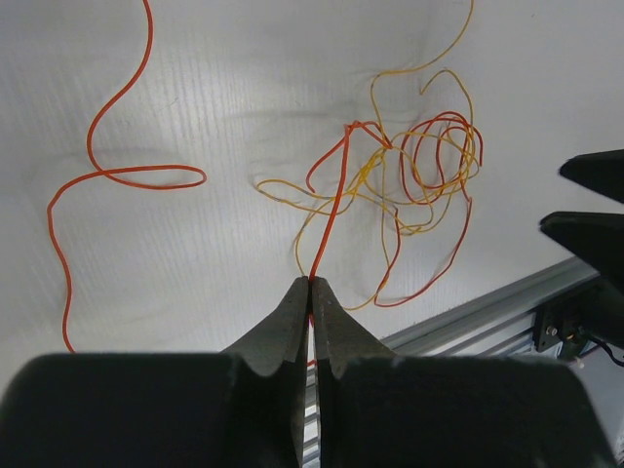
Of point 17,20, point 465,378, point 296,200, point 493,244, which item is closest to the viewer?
point 465,378

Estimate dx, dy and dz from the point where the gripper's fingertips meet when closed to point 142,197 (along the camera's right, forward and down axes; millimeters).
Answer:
(-90, 71, -44)

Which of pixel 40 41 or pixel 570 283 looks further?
pixel 570 283

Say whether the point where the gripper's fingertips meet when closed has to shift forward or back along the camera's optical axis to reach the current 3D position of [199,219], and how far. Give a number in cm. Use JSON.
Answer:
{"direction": "forward", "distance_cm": 9.0}

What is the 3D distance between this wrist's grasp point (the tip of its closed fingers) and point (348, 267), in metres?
0.160

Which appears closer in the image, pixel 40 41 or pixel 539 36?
pixel 40 41

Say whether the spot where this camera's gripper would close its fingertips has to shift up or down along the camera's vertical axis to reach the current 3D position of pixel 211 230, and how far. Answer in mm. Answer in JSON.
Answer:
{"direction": "up", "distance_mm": 25}

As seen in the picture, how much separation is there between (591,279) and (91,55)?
59.5 cm

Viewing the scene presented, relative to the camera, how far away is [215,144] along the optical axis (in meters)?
0.228

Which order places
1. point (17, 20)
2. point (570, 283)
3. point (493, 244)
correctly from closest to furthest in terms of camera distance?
point (17, 20)
point (493, 244)
point (570, 283)

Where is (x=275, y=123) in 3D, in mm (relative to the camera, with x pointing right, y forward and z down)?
(-17, 239, -75)

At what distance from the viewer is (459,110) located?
298 mm

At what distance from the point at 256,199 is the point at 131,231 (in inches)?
3.09

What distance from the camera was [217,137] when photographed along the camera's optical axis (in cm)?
22.7

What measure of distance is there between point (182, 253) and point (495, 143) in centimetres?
27.5

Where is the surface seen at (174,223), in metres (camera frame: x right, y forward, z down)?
(-0.078, 0.234, -0.012)

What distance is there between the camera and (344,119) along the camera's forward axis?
0.848 feet

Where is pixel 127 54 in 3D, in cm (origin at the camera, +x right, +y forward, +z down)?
(-8.9, 19.4, -9.7)

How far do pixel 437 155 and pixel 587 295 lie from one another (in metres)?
0.344

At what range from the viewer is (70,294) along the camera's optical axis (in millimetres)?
222

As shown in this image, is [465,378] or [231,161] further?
[231,161]

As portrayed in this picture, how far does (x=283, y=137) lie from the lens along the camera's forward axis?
0.244 meters

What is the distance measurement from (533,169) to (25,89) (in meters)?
0.397

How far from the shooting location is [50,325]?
22.4 centimetres

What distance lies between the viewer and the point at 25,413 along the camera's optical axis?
3.0 cm

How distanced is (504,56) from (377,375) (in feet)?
1.148

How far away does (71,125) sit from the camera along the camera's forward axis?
0.636 ft
